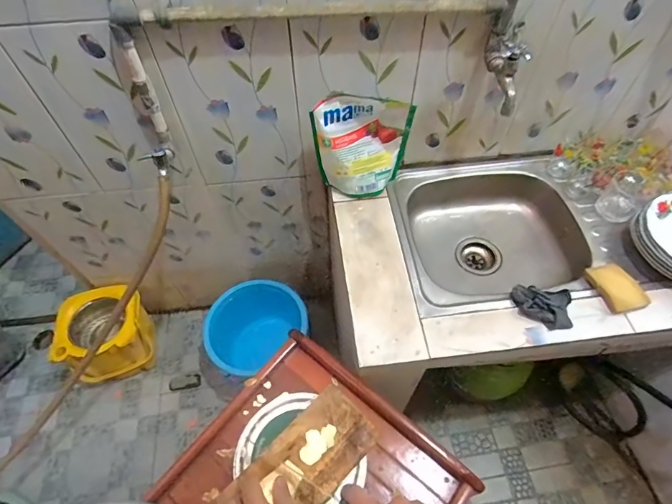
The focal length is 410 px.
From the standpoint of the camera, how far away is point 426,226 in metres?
0.998

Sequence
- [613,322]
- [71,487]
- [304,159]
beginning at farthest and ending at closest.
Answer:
1. [71,487]
2. [304,159]
3. [613,322]

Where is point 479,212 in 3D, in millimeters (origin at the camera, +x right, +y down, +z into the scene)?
(377, -104, 1061)

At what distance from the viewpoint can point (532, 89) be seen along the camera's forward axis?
0.872 m

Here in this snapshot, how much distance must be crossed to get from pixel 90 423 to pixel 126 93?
1.082 meters

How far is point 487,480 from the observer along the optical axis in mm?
1230

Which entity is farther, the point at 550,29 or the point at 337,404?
the point at 550,29

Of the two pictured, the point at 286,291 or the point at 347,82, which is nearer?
the point at 347,82

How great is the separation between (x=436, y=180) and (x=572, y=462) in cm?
100.2

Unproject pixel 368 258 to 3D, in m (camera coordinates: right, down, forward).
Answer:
(0.069, 0.013, 0.861)

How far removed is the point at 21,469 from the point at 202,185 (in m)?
1.029

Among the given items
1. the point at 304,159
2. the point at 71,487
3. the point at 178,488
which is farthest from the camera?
the point at 71,487

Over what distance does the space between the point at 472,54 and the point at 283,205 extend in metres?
0.575

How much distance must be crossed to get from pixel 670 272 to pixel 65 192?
4.384 ft

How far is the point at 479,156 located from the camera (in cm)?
101.3

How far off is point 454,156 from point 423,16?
0.371 metres

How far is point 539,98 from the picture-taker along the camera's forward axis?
89.3cm

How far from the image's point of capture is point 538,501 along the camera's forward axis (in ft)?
3.886

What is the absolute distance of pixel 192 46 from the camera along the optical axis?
0.722m

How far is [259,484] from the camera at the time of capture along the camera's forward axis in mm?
473

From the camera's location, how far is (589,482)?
49.72 inches

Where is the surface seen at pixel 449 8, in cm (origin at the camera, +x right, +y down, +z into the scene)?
(19.7, -42.0, 70.1)

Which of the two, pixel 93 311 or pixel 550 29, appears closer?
pixel 550 29
